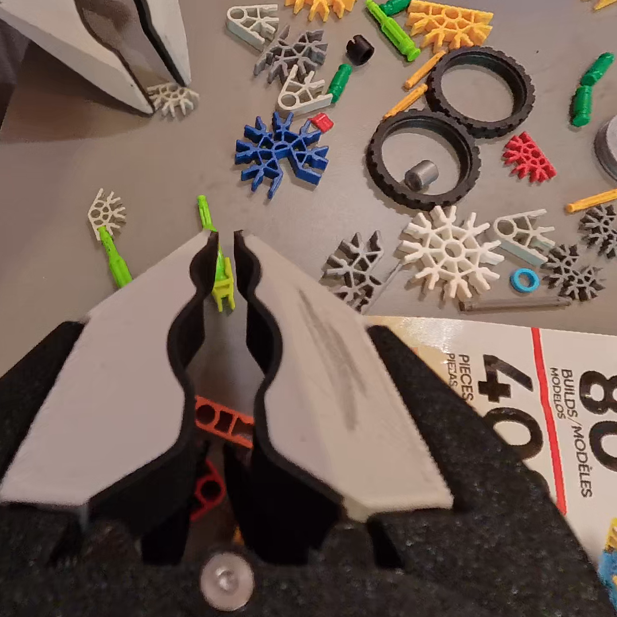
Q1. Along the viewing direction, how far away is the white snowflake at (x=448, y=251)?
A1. 192 mm

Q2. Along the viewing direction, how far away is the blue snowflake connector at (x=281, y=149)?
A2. 185 mm

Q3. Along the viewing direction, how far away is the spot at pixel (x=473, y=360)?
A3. 167 mm

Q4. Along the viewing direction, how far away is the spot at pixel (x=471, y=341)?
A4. 170 mm

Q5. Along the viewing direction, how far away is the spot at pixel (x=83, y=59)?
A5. 155 mm

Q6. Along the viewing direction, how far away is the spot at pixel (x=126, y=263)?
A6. 168 mm

